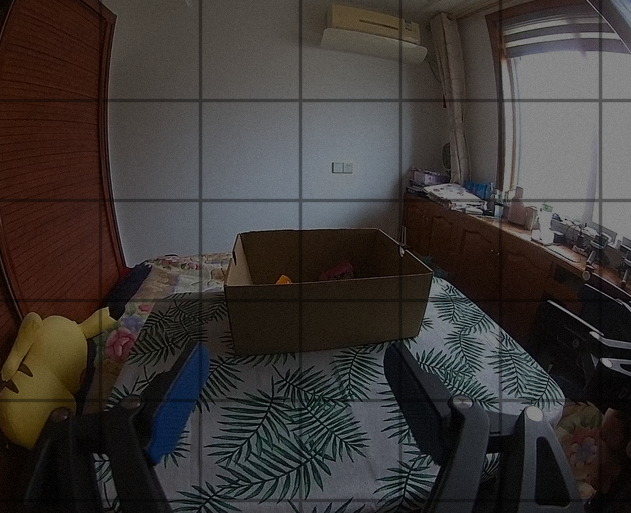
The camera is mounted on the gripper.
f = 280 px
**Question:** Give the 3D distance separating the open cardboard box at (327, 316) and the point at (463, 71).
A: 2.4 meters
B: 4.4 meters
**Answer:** A

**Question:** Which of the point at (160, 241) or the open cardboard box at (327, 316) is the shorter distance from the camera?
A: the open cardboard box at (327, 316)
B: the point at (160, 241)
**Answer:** A

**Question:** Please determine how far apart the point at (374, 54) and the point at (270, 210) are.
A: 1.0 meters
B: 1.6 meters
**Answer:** B

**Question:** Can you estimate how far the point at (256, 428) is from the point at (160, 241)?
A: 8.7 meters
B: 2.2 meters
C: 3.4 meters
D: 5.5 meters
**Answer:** B

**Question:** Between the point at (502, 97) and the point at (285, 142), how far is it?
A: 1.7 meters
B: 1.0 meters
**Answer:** A

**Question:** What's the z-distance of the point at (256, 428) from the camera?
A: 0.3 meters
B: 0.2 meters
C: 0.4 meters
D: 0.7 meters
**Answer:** A

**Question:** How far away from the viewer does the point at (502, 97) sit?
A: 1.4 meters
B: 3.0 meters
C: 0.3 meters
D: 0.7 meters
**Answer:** A

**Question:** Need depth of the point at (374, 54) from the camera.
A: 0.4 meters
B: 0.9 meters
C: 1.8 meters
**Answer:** C

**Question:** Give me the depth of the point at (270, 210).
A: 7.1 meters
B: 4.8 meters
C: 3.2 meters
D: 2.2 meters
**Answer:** D

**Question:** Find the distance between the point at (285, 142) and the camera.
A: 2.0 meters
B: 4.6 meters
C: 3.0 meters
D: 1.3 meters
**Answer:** A

